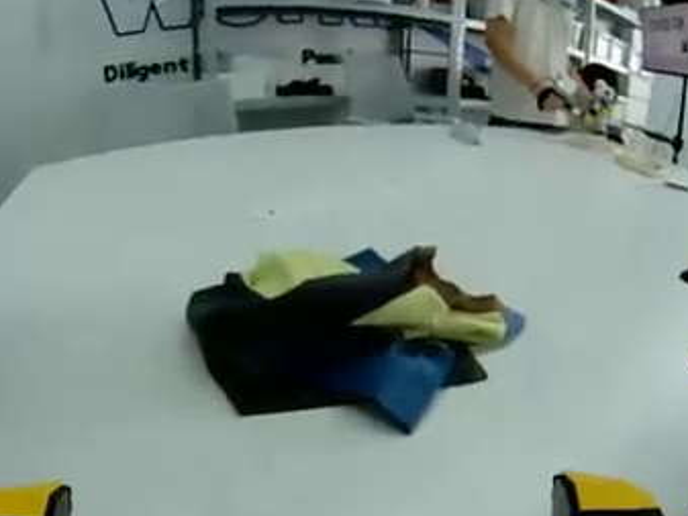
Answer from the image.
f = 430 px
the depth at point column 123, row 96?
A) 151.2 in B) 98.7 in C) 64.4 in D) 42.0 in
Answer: D) 42.0 in
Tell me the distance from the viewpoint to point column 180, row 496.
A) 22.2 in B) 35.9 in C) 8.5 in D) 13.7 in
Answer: C) 8.5 in
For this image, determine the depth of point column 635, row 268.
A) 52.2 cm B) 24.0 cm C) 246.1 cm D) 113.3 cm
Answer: A) 52.2 cm
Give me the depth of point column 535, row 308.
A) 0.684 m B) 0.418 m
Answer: B) 0.418 m
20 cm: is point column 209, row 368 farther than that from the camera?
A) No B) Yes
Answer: B) Yes
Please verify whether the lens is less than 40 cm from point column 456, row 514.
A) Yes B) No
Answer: A) Yes
